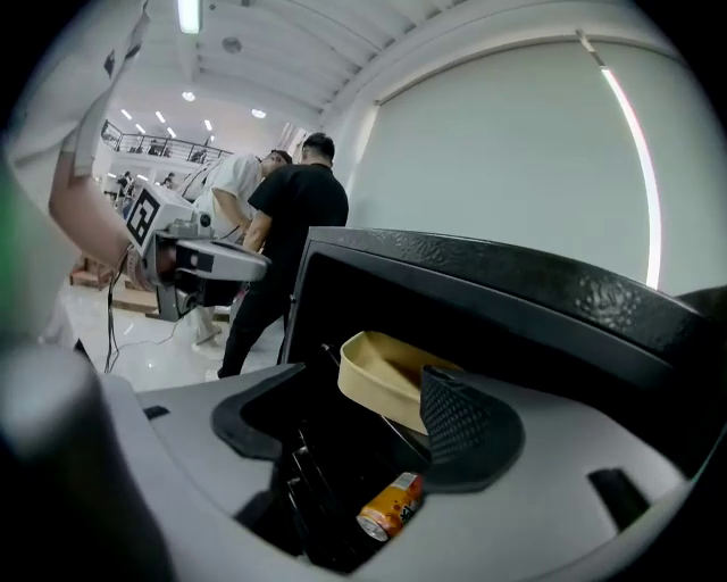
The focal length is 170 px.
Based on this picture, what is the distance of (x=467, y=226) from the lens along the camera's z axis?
2.015 ft

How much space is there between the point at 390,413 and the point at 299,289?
191 mm

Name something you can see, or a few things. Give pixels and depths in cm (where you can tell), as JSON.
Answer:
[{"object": "can", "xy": [393, 505]}, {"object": "container", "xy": [381, 368], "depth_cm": 22.9}]

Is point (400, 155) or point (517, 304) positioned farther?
point (400, 155)

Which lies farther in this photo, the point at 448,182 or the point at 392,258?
the point at 448,182

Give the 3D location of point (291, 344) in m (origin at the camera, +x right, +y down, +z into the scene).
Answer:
(-0.110, 0.088, 0.243)

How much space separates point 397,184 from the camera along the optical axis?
945 millimetres

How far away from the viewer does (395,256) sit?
106 mm

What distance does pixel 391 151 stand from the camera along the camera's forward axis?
1.017 metres

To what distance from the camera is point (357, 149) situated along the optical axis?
1.285 m

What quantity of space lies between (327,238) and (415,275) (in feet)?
0.415

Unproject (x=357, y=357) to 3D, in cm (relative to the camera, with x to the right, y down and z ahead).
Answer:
(-0.9, 9.5, 22.1)

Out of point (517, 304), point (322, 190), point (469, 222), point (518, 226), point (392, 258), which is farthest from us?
point (322, 190)

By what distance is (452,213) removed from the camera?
0.667m

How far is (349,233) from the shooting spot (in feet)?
0.499

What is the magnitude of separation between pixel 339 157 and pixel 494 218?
4.375ft

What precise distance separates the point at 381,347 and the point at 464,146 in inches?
37.73

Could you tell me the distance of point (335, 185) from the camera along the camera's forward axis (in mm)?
785
